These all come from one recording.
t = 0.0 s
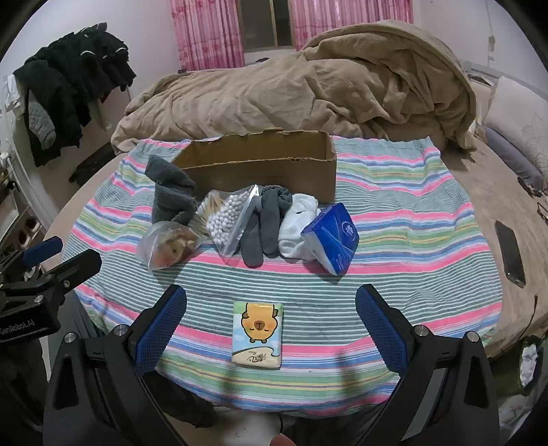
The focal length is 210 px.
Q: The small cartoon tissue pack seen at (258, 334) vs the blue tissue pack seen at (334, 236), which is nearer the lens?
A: the small cartoon tissue pack
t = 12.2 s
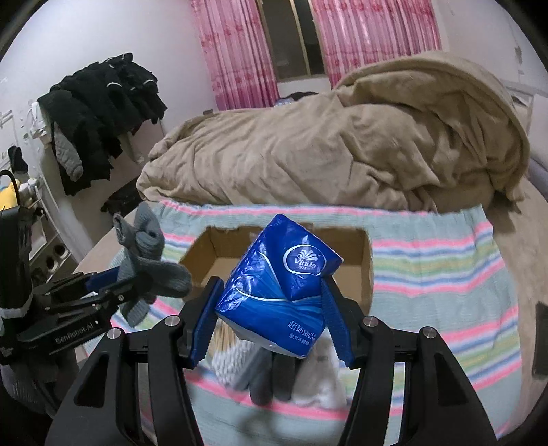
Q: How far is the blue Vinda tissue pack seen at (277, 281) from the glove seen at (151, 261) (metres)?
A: 0.126 m
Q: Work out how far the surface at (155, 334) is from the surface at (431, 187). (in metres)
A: 0.485 m
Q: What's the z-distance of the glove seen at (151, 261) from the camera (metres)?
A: 0.167 m
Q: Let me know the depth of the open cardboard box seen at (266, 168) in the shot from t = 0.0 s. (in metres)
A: 0.259 m
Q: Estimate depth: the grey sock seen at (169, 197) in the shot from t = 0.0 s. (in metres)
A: 0.238 m
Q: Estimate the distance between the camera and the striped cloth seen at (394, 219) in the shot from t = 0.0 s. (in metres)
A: 0.255 m
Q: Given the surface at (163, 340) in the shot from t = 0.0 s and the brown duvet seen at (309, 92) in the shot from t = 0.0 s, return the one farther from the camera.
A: the brown duvet seen at (309, 92) in the shot from t = 0.0 s
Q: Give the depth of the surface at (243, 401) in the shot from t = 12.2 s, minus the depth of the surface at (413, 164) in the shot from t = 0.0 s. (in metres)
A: -0.193 m
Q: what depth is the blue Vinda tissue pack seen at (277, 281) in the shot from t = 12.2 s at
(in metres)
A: 0.109 m
